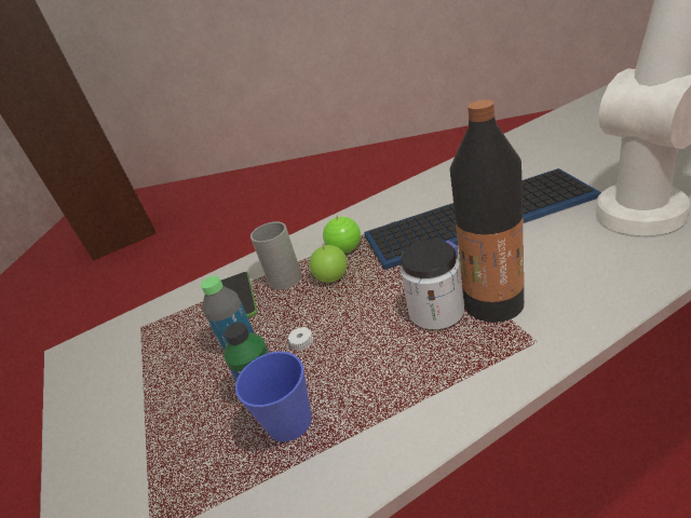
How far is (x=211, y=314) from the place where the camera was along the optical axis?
72.0 cm

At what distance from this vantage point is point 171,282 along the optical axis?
2299 millimetres

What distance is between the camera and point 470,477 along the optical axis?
3.937 ft

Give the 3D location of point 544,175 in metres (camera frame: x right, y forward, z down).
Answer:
(0.409, 0.986, -0.172)

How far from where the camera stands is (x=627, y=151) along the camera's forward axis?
29.81 inches

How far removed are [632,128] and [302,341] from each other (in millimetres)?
594

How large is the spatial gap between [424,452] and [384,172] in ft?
7.651

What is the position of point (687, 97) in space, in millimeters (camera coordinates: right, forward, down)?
(471, 661, -223)

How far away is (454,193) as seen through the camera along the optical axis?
62.5 centimetres

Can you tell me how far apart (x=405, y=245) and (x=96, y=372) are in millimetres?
582

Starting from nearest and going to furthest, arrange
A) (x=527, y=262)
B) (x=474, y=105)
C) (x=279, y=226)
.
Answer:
(x=474, y=105) → (x=527, y=262) → (x=279, y=226)

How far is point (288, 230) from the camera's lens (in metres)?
2.458

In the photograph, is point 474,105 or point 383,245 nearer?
point 474,105

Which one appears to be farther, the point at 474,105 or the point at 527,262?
the point at 527,262

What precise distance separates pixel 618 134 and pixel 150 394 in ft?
2.750

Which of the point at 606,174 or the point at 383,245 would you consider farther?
the point at 606,174

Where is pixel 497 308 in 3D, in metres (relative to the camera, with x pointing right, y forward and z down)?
(0.218, 0.688, 0.070)

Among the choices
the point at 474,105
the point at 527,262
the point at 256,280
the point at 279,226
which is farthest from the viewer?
the point at 256,280

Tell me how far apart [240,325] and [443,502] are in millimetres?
819

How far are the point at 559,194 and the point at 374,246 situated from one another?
36.9cm

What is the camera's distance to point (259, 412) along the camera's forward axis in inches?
22.38

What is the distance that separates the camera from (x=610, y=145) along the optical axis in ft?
3.492

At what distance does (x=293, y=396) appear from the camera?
569 millimetres
